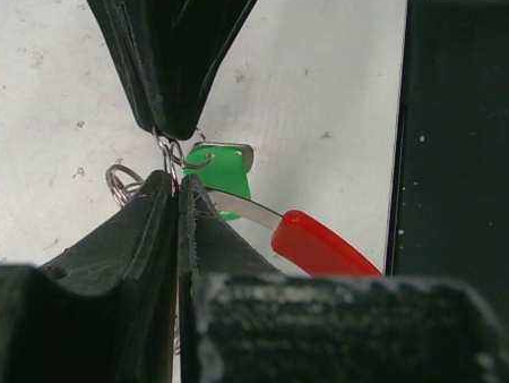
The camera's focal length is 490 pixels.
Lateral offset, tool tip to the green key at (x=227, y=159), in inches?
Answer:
0.6 in to the right
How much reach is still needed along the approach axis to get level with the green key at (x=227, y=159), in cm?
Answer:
approximately 1.3 cm
